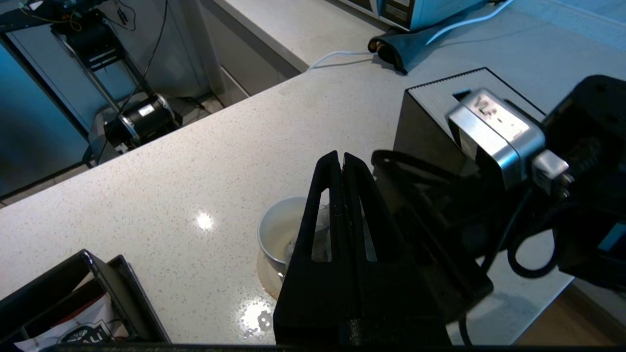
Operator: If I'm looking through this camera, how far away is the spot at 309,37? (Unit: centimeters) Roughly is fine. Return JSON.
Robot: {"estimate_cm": 81}
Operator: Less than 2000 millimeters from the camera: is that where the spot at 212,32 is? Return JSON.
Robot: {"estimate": true}
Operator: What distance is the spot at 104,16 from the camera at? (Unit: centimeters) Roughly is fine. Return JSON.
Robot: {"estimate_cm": 113}
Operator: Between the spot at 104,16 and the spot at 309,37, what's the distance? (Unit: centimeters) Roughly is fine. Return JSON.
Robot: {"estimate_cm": 84}
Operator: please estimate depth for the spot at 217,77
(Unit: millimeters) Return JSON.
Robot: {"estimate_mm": 1563}
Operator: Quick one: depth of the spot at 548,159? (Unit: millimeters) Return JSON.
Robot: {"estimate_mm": 180}
